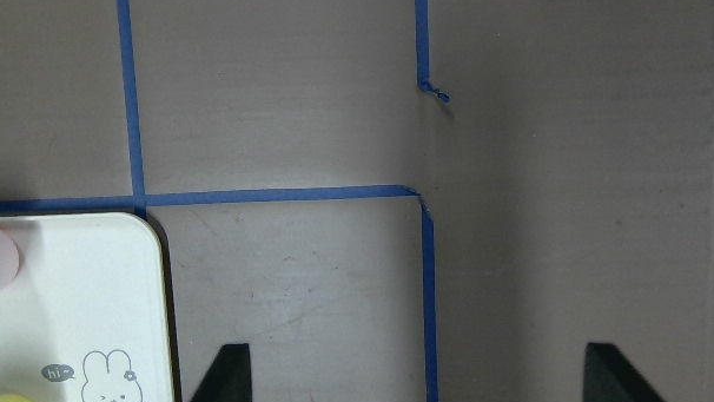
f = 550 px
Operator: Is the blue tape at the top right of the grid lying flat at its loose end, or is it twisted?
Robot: twisted at the end
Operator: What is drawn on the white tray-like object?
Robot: a rabbit and a speech bubble
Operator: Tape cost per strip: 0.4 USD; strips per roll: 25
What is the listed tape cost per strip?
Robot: The tape cost per strip is 0.4 USD.
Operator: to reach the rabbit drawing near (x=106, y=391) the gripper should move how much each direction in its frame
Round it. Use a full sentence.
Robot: From the current fingertip position, the rabbit drawing near (x=106, y=391) is reached by moving 25 centimeters left, 18 centimeters down and 29 centimeters forward.
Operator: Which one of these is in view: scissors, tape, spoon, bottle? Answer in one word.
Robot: Tape
